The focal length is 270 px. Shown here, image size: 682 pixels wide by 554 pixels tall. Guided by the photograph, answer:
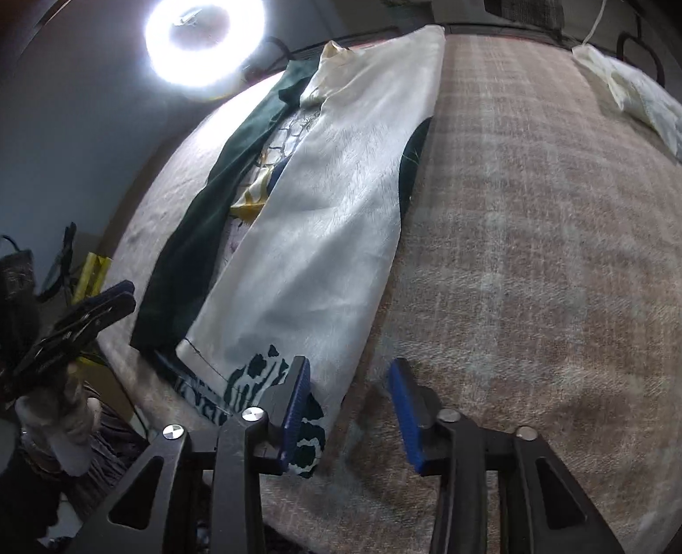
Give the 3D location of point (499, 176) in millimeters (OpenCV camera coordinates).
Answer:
(103, -67, 149)

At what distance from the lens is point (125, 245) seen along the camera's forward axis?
0.404 m

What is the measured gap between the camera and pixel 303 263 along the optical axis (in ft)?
0.547

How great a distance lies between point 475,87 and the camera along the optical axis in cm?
20.0

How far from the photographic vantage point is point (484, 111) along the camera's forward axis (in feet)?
0.592

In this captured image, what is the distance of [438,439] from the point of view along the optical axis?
0.066m

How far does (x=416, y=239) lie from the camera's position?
152 millimetres

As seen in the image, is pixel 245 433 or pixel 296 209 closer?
pixel 245 433

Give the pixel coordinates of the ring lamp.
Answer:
(206, 36)

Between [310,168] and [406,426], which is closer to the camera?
[406,426]

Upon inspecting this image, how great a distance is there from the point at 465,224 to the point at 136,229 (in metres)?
0.531

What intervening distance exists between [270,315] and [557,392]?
0.165m

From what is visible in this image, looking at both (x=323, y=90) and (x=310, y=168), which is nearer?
(x=310, y=168)

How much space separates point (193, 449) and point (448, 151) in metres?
0.219

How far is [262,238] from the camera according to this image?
0.196 m

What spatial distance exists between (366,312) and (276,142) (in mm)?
222

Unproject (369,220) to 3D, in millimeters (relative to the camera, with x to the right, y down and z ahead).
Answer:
(17, -34, 158)

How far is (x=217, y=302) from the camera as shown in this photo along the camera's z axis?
0.595 ft
